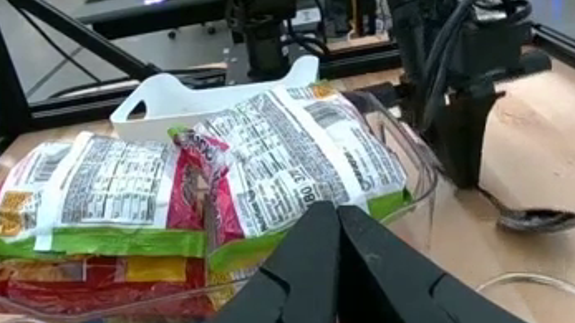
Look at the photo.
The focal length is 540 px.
dist the surface at (x=131, y=183) to the surface at (x=297, y=144)?
=> 3.5 in
How far is the surface at (x=322, y=191) from me, looking through this camera?
=> 10.4 in
Find the distance between the surface at (x=373, y=272) and the camera.
=> 3.0 in
Find the distance between the surface at (x=297, y=144) and the camera.
=> 11.3 in
Out of the surface at (x=380, y=294) and the surface at (x=131, y=183), which one is the farther away?
=> the surface at (x=131, y=183)
Which of these is closer to the viewer: the surface at (x=526, y=25) or the surface at (x=476, y=159)?
=> the surface at (x=526, y=25)
